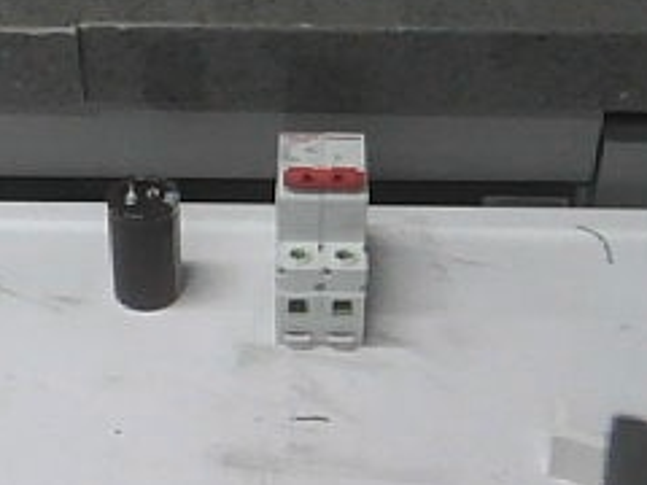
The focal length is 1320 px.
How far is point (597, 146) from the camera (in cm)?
58.8
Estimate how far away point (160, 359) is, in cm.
53.0
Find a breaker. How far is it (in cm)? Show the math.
Pixel: (322, 165)
Endpoints: (322, 133), (322, 343)
Size in pixels = 343 - 133 = 210 px
Physical size ≈ 8.3 cm
Depth = focal length · physical size / size in pixels = 1320 · 8.3 / 210 = 52.2 cm
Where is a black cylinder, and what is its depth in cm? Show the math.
Pixel: (141, 206)
Endpoints: (144, 179), (144, 308)
Size in pixels = 308 - 179 = 129 px
Physical size ≈ 5.5 cm
Depth = focal length · physical size / size in pixels = 1320 · 5.5 / 129 = 56.3 cm
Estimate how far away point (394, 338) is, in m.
0.534
